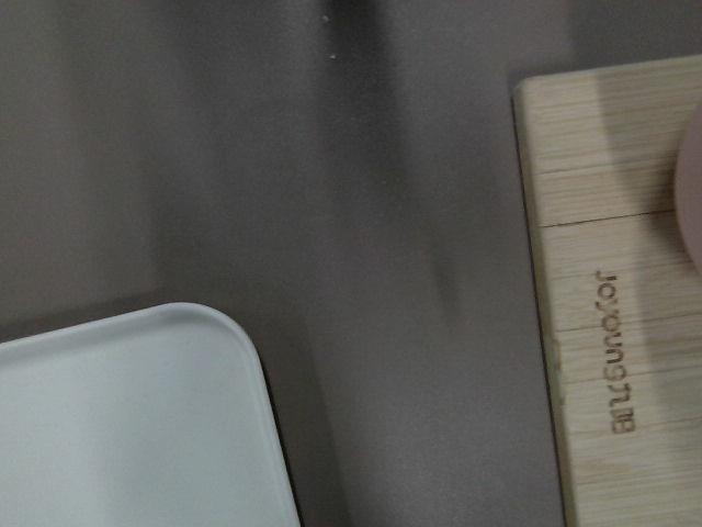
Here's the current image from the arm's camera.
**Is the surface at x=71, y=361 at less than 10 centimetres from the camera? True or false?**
False

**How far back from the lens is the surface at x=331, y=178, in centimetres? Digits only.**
22.7

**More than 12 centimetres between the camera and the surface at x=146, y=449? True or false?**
True

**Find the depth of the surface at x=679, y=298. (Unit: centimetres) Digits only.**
21.2

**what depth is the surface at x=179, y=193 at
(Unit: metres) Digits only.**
0.230

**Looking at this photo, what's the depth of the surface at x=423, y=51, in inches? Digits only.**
8.8

